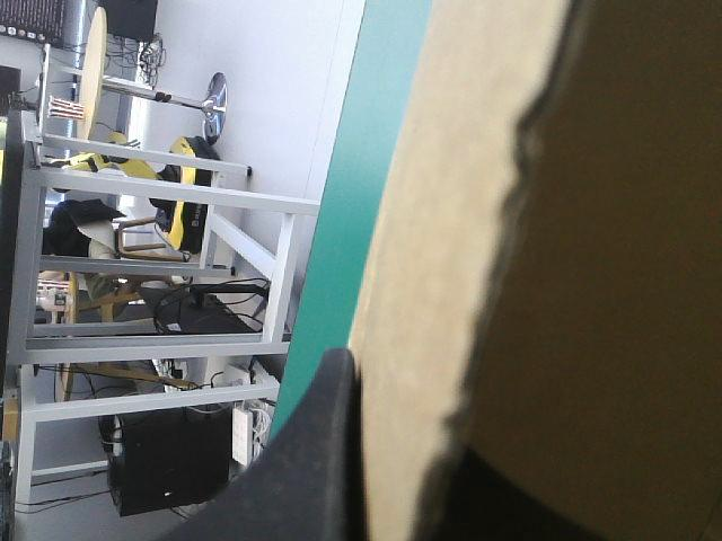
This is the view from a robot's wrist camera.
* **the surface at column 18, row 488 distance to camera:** 178.7 cm.
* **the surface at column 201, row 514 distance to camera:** 6.4 cm.
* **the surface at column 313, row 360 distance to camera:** 57.2 cm.
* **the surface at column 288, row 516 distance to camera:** 6.2 cm.
